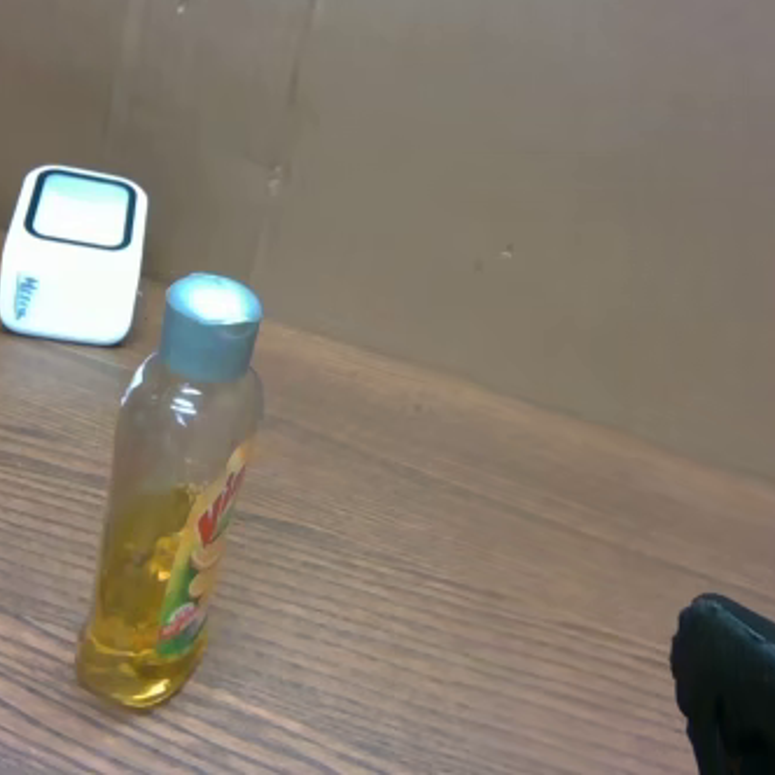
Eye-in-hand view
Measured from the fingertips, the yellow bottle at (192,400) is 15.2 cm away.
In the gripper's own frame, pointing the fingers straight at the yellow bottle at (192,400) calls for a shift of 3.9 cm to the left and 4.3 cm down.
